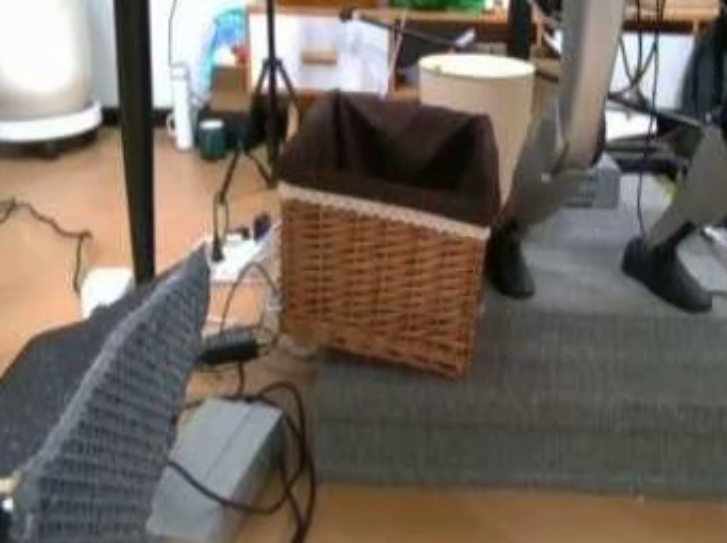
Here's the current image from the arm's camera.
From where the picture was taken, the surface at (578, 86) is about 1.01 m away.
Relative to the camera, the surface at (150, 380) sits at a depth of 0.10 m.
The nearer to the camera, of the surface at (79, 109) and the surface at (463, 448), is the surface at (463, 448).
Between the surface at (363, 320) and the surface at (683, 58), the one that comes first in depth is the surface at (363, 320).
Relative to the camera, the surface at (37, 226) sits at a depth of 1.92 m.
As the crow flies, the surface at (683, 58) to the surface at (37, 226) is 2.04 m.
